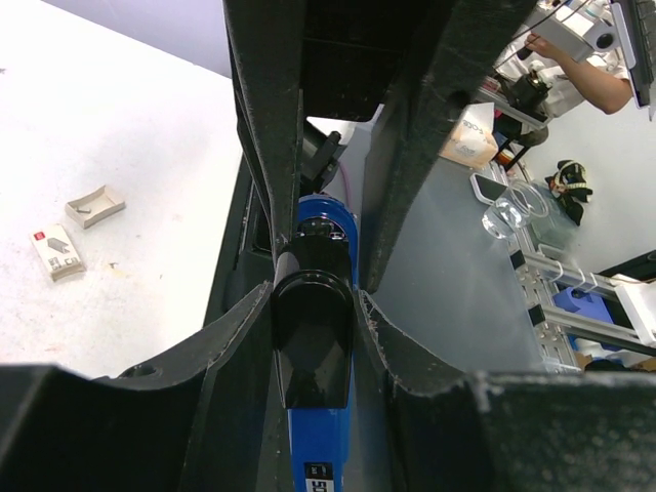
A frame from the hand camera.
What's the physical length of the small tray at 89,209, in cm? My estimate is 6 cm.
